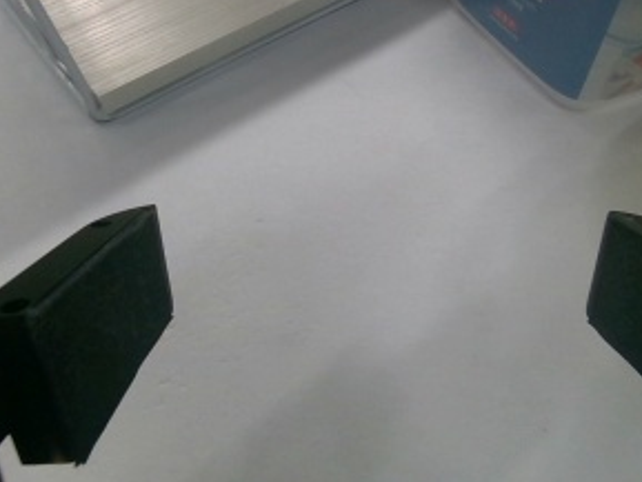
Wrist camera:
- Distance of pixel column 134, row 312 from the lens? Roughly is fine.
- 9 cm
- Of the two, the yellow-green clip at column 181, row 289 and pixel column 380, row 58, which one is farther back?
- yellow-green clip not visible
- Compute the depth of pixel column 354, row 307 in camera coordinates. Roughly is fine.
- 16 cm
